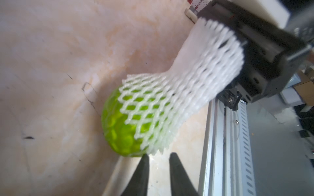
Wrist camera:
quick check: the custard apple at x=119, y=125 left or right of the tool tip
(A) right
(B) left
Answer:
(B) left
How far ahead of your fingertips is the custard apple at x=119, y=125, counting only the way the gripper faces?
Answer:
0.008 metres
